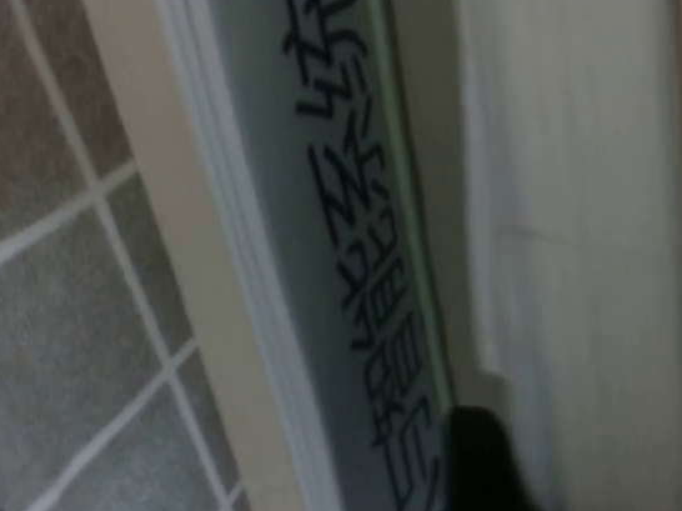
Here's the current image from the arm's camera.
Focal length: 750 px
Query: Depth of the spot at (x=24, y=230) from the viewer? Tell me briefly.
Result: Looks like 135 millimeters.
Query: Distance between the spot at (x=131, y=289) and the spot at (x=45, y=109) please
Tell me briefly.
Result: Roughly 39 millimeters.
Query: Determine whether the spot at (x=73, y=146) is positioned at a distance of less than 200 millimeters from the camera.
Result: yes
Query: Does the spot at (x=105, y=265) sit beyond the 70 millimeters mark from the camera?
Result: yes
